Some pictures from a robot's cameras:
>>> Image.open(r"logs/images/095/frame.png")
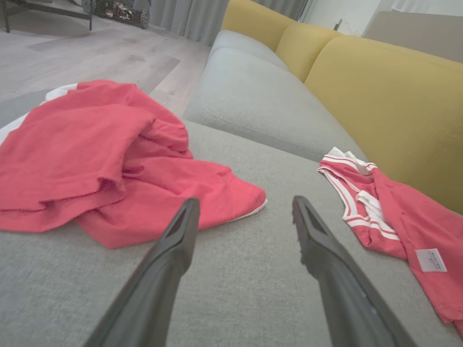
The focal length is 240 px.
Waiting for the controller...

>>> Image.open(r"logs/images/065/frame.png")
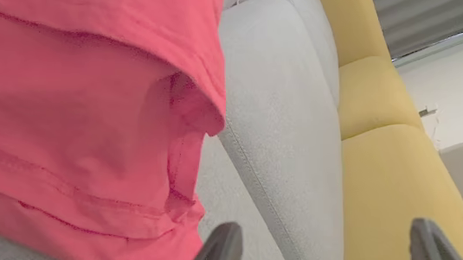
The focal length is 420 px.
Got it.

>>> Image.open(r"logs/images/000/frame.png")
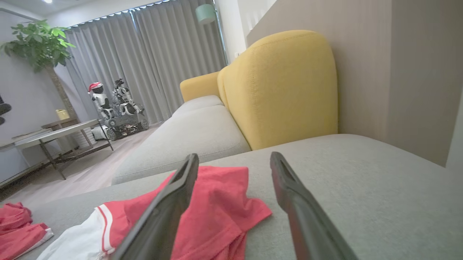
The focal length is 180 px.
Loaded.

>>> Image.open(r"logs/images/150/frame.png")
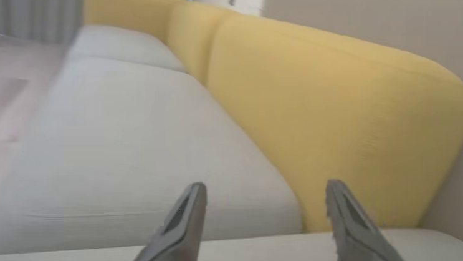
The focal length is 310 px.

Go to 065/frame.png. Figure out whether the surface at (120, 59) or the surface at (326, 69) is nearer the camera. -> The surface at (120, 59) is in front.
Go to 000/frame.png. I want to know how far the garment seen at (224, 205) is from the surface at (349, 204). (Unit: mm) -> My estimate is 182 millimeters.
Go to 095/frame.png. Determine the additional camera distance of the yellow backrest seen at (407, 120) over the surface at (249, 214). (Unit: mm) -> Depth difference is 409 millimeters.
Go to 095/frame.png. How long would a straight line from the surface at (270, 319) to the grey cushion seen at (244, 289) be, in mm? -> Best guess: 29 millimeters.
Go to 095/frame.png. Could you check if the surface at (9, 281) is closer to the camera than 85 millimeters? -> no
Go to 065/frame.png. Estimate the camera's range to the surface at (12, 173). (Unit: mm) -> Estimated at 188 millimeters.
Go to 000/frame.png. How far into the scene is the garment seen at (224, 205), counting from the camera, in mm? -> That's 238 millimeters.
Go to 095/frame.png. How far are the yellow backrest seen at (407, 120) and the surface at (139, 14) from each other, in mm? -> About 3087 millimeters apart.
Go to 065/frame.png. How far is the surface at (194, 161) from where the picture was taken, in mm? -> 271 millimeters or so.
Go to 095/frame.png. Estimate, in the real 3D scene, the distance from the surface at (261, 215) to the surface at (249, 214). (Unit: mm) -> Just about 18 millimeters.
